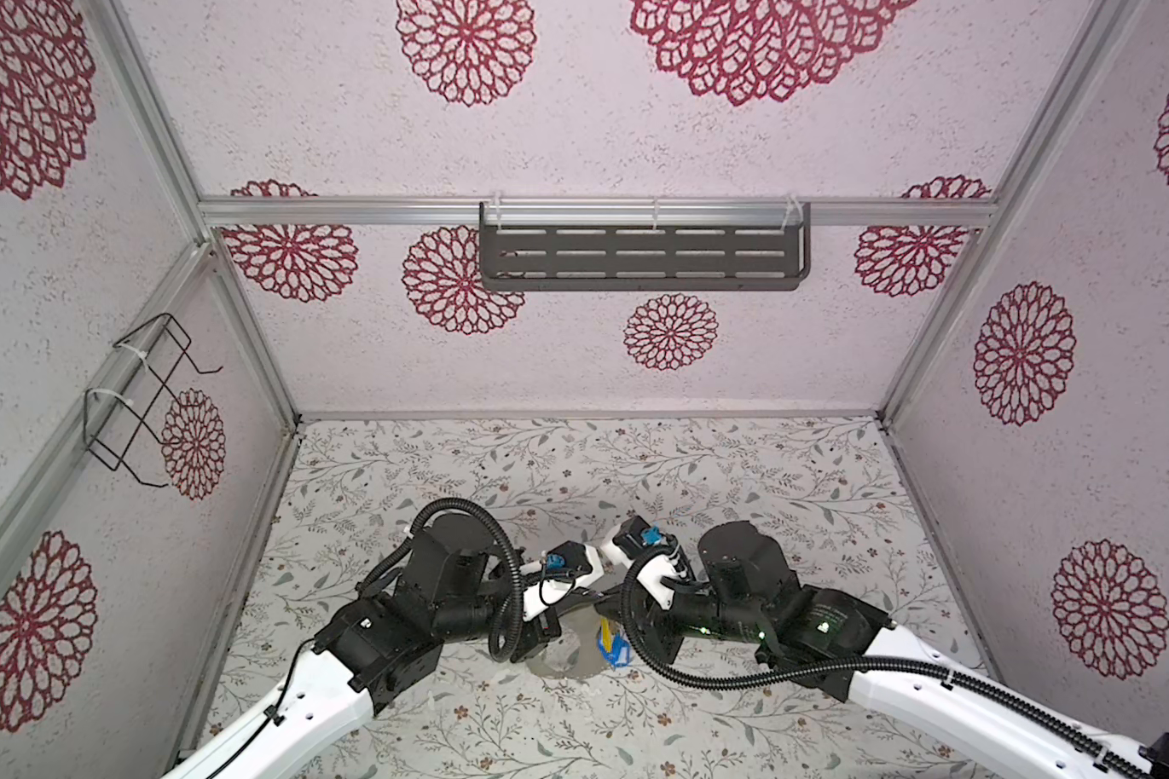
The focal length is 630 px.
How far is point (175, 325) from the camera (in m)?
0.856
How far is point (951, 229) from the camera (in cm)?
99.3
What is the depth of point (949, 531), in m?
1.120
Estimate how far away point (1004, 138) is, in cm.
88.8
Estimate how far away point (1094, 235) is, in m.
0.805
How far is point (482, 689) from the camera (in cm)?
89.3
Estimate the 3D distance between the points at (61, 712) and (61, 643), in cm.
7.8
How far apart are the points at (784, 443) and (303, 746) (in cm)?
98.2
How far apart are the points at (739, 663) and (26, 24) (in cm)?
113.4
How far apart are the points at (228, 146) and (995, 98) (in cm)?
104.9
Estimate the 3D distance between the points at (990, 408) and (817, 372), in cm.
30.0
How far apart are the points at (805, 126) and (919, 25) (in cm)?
15.8
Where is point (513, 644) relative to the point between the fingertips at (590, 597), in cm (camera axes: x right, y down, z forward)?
-8.1, 3.7, -5.8
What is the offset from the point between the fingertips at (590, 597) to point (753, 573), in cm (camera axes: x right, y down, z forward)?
13.3, -5.0, -15.7
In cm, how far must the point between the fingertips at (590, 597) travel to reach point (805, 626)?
23.9
